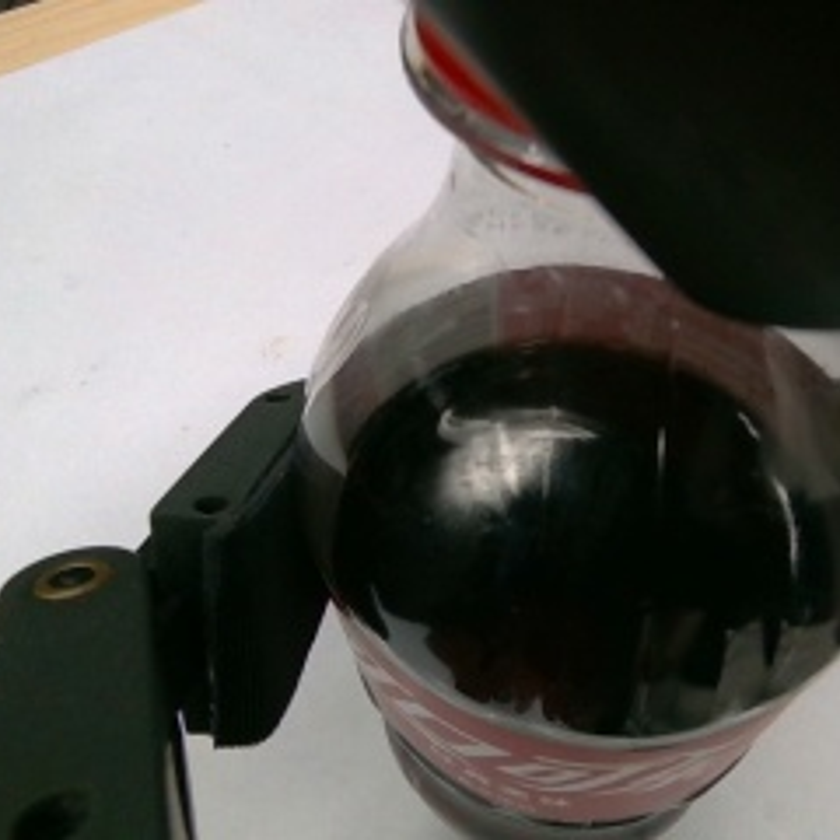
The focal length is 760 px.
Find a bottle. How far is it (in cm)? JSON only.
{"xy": [593, 456], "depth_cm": 6.9}
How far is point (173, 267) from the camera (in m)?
0.280
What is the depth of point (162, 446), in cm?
23.5
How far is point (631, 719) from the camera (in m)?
0.072
